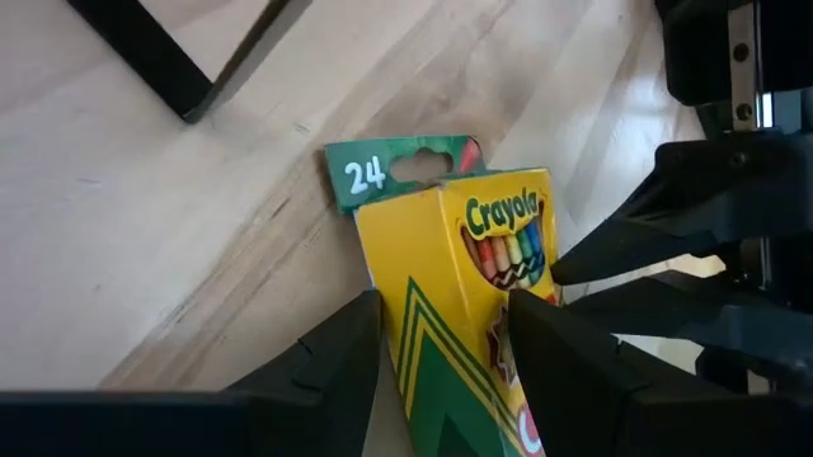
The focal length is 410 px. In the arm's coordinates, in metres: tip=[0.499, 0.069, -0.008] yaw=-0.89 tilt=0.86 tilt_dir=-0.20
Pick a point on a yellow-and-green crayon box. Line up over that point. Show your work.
Yellow-and-green crayon box: pixel (459, 235)
Where the gripper would land: (448, 303)
Error right in the picture: about -0.012 m (measured parallel to the ground, though from here the point appears right of the landing spot)
Error up in the picture: about 0.015 m
Picture right, in the arm's axes = (cos(yaw), sin(yaw)) = (cos(-0.89), sin(-0.89)) = (0.629, -0.777)
Picture up, in the arm's axes = (-sin(yaw), cos(yaw)) = (0.777, 0.629)
Move = error right * picture right + error up * picture up = -0.012 * (0.629, -0.777) + 0.015 * (0.777, 0.629) = (0.004, 0.019) m
New position = tip + move = (0.499, 0.069) + (0.004, 0.019) = (0.503, 0.088) m
Length of the move = sqrt(0.004^2 + 0.019^2) = 0.019 m
Lined up to begin with (within 0.02 m)? 0.019 < 0.02, so yes
